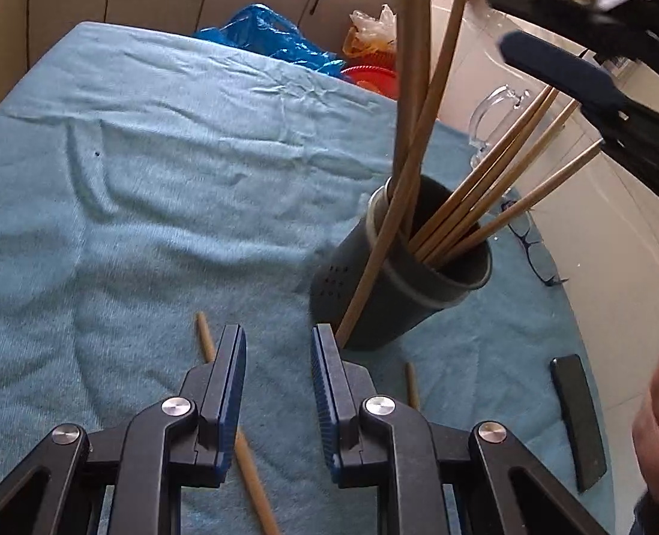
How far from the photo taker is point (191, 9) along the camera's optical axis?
1.020m

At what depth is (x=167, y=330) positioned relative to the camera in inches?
7.86

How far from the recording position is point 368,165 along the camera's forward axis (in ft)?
1.269

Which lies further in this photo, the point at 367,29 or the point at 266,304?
the point at 367,29

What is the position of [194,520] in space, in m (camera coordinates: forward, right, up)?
(0.149, -0.064, -0.134)

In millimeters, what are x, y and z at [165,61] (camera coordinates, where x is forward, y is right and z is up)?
(343, -182, 236)

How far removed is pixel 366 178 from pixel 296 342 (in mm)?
204

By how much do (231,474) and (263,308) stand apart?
0.358 feet

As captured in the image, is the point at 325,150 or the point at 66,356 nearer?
the point at 66,356

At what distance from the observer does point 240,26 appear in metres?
0.712

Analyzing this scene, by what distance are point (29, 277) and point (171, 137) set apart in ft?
0.568

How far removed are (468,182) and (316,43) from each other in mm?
1306

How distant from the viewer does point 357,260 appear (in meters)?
0.209

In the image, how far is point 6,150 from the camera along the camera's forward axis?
195 millimetres

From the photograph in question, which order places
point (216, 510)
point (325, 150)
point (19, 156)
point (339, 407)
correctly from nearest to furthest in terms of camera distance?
point (339, 407), point (216, 510), point (19, 156), point (325, 150)

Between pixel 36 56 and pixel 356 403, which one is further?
pixel 36 56

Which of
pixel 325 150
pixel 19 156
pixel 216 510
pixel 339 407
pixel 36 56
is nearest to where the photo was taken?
pixel 339 407

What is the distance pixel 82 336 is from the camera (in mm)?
171

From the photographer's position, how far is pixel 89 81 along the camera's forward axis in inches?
10.77

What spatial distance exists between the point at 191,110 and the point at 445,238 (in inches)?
10.28

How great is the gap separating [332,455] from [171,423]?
0.036 m

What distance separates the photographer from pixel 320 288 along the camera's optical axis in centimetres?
24.7

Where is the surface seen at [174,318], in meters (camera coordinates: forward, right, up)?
(0.206, -0.091, -0.032)
